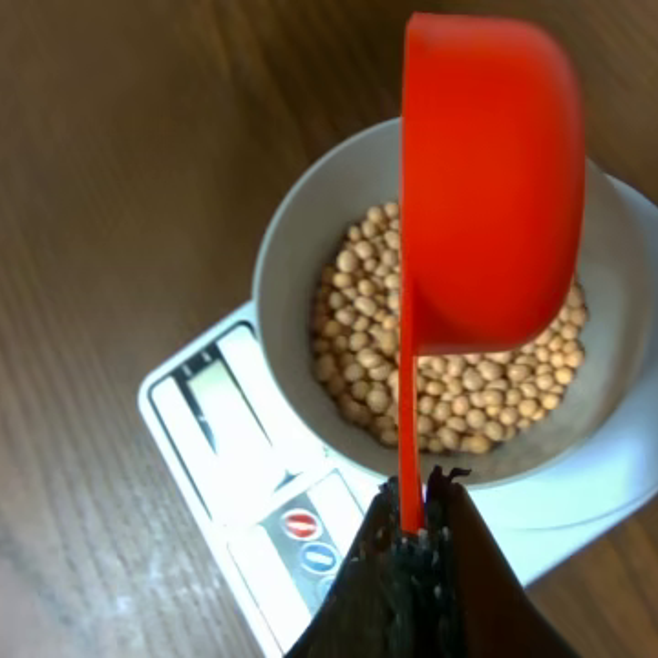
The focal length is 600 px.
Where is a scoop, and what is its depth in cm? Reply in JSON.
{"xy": [492, 137], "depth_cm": 8.8}
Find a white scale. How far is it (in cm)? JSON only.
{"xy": [276, 494], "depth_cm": 23.4}
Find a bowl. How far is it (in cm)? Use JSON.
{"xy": [350, 181], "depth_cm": 20.3}
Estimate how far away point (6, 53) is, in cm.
32.6
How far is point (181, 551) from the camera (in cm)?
25.0
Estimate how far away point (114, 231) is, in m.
0.291
